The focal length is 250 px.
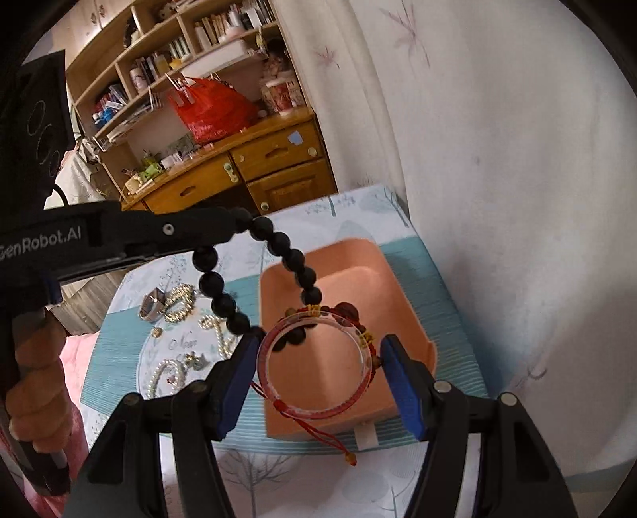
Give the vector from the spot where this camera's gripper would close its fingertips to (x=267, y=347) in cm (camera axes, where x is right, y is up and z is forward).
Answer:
(-2.7, 0.0, -1.2)

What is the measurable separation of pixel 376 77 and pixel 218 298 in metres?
0.360

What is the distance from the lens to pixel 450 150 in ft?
0.433

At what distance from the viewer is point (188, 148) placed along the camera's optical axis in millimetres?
1198

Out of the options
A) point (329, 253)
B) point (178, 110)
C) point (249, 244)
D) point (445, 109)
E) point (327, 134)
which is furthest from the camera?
point (178, 110)

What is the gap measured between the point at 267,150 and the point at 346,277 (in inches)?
29.52

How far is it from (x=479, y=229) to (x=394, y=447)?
0.179 metres

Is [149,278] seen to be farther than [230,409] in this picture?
Yes

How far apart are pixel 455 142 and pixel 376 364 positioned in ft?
0.465

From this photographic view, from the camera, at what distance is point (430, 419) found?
61mm

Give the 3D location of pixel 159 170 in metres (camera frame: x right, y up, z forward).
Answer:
(-0.908, 0.584, 1.068)

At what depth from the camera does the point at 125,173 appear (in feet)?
3.403

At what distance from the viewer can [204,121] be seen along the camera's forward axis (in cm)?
80.4

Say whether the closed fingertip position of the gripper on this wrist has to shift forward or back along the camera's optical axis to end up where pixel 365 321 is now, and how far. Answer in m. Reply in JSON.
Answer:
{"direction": "forward", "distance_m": 0.110}

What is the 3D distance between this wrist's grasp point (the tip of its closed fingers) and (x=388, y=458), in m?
0.125

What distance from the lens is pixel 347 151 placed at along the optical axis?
1.798ft

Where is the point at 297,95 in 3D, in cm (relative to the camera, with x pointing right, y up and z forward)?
(-10.0, 80.1, 88.1)

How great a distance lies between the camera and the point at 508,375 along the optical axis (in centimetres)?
14.2

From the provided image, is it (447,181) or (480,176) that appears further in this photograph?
(447,181)

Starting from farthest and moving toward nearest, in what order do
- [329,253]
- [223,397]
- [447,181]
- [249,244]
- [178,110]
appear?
[178,110], [249,244], [329,253], [447,181], [223,397]

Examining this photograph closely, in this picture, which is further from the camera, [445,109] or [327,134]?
[327,134]

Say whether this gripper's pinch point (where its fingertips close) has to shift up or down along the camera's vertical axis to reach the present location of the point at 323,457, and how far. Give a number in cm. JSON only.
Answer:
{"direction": "down", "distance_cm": 11.7}

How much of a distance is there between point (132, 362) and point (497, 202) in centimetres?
49.3

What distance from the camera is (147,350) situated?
302 millimetres

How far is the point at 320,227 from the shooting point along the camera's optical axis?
0.368 m

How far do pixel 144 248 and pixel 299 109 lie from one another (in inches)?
42.19

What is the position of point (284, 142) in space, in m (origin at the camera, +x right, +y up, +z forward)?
(-0.133, 0.489, 0.807)
